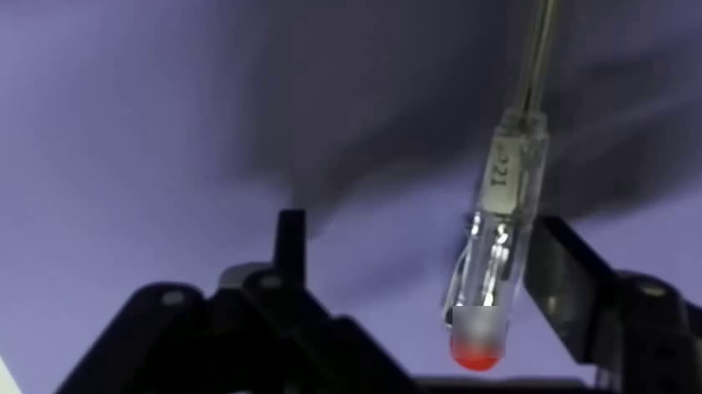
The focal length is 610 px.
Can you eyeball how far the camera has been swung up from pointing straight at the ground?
25 deg.

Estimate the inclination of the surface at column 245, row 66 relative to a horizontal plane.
0 deg.

